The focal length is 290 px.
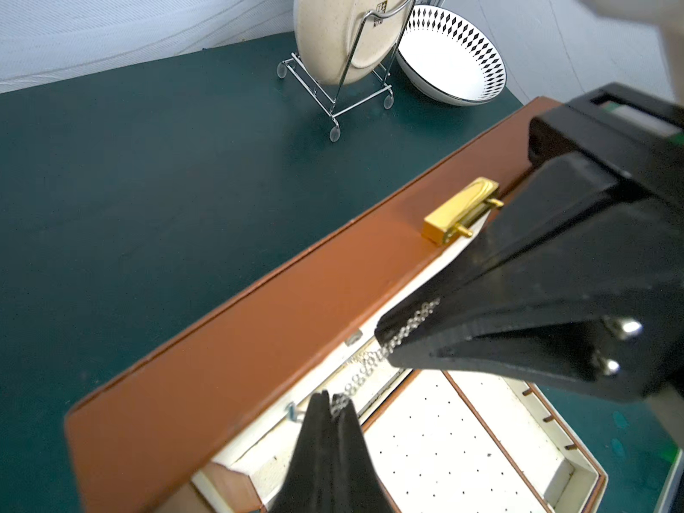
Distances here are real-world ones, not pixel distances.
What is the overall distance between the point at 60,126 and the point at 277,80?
0.25 m

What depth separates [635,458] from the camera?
335 mm

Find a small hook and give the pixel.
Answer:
[291, 411]

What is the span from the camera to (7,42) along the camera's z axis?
0.856 feet

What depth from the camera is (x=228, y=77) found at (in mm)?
365

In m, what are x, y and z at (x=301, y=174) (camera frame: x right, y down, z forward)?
(-0.050, -0.093, 0.345)

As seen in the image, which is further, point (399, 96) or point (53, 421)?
point (399, 96)

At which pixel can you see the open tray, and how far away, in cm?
[459,443], 22.6 cm

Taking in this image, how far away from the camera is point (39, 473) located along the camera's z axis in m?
0.20

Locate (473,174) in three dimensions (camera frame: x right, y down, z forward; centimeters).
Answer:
(5.5, -3.2, 12.2)

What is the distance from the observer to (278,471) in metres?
0.19

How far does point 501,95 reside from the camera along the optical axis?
1.710ft

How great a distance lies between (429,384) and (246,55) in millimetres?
438

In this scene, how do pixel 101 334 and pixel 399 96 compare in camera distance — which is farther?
pixel 399 96

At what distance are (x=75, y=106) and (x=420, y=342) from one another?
16.14 inches

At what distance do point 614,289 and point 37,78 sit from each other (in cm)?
48.9

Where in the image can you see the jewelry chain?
(364,369)

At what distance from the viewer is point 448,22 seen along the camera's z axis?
0.51m

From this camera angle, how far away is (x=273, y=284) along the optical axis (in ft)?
0.30

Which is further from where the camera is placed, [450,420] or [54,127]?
[54,127]
